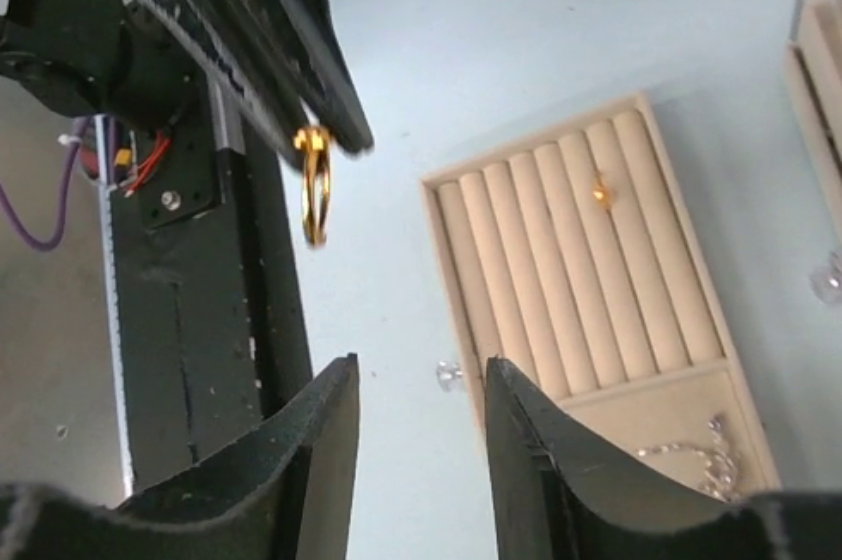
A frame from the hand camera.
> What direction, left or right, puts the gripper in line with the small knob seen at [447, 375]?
right
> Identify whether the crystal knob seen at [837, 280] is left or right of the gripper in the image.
right
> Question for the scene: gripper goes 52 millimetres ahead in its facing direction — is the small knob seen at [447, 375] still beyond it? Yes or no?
yes
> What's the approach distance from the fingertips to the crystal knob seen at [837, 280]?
~108 millimetres
